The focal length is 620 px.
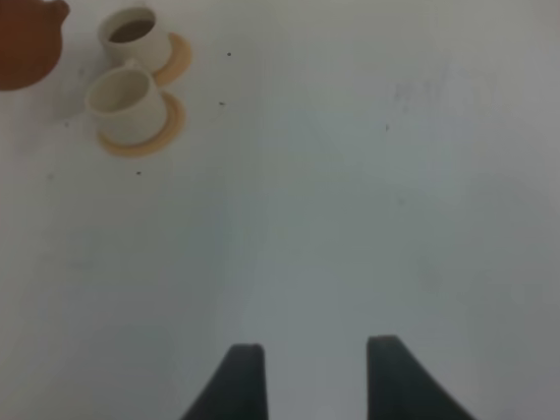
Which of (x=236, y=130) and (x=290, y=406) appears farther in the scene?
(x=236, y=130)

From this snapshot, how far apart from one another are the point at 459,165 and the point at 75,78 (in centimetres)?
29.1

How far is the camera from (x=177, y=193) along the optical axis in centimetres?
39.2

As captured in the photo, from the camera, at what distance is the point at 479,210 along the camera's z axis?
34.8cm

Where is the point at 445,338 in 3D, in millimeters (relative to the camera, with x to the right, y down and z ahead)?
(82, 64, 308)

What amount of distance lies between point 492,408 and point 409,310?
6.0cm

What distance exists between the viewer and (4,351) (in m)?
0.347

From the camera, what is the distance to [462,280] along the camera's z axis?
0.324 meters

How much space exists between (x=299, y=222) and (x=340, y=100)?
10.1cm

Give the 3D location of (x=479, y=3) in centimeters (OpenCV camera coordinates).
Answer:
(14.5, -15.0, 45.3)

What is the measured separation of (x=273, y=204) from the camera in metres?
0.374

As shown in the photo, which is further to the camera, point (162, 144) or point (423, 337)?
point (162, 144)

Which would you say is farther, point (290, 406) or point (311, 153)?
point (311, 153)

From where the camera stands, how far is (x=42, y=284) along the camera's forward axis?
0.369m

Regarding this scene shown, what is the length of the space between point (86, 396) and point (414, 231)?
0.196 metres

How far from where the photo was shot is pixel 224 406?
91 mm

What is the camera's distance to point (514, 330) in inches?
11.99

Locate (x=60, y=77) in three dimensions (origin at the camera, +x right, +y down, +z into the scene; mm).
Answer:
(-167, -101, 479)

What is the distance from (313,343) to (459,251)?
0.094 m

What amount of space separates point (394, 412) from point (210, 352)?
0.244 metres

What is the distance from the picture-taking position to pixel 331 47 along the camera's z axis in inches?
17.67
